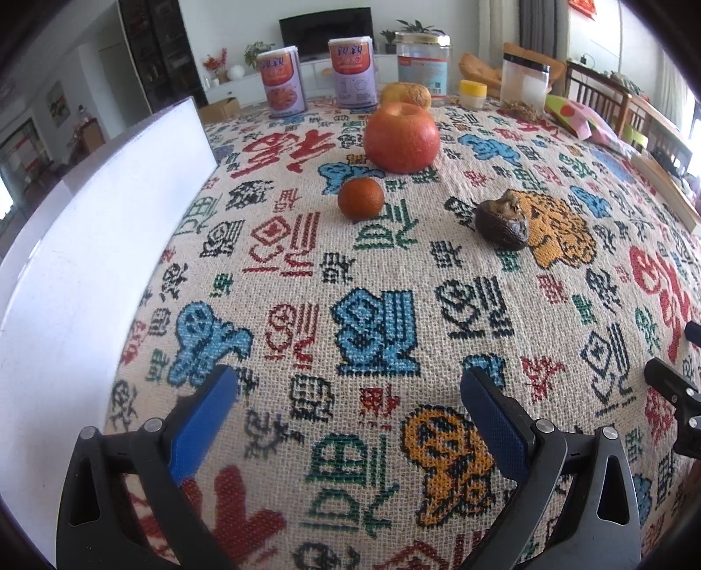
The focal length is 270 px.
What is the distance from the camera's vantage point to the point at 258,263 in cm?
17.6

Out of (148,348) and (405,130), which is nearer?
(148,348)

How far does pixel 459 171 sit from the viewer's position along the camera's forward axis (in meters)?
0.220

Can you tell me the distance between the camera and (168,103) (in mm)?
2068

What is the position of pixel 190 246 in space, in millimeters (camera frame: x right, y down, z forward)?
(-133, -37, 200)

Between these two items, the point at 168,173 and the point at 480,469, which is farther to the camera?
the point at 168,173

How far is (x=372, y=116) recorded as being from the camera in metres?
0.199

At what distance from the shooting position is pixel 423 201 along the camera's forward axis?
0.197 metres

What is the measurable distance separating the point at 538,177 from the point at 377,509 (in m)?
0.305

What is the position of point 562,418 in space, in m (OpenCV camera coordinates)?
(0.109, 0.065, 0.093)

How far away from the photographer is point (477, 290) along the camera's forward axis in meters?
0.145

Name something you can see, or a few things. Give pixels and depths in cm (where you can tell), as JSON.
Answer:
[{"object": "red apple", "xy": [402, 137], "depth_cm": 18.8}, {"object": "yellow-brown fruit", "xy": [405, 93], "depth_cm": 27.0}, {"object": "small orange fruit", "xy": [360, 198], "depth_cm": 17.2}, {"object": "white board", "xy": [83, 246]}, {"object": "glass jar", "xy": [423, 62]}, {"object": "dark wrinkled fruit", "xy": [502, 220], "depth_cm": 14.5}]

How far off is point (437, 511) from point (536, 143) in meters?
0.410

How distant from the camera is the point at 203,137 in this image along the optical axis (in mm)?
245

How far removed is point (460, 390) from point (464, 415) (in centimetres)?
1.3

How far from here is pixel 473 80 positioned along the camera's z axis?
126.8cm

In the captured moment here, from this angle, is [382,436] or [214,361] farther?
[214,361]

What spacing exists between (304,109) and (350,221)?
320 mm
